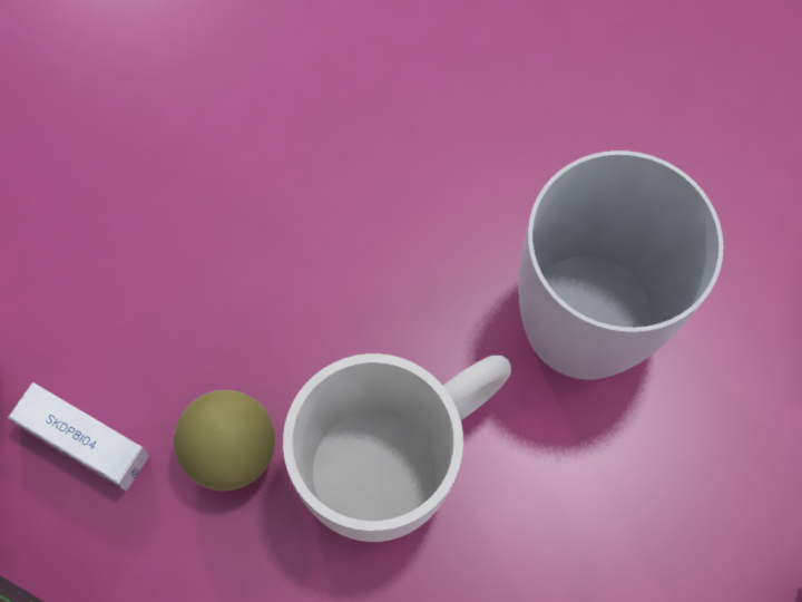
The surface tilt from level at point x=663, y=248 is 84 degrees.
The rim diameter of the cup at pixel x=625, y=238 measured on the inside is 0.07 m.
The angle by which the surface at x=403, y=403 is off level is 83 degrees.
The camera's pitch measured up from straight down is 20 degrees.
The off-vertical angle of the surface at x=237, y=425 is 68 degrees.
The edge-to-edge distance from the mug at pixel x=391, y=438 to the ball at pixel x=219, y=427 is 0.01 m.
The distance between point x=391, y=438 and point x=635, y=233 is 0.14 m.
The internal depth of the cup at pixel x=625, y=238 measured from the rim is 0.09 m.
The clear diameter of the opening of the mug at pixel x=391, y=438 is 0.06 m.
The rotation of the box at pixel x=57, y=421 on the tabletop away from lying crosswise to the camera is 30 degrees.
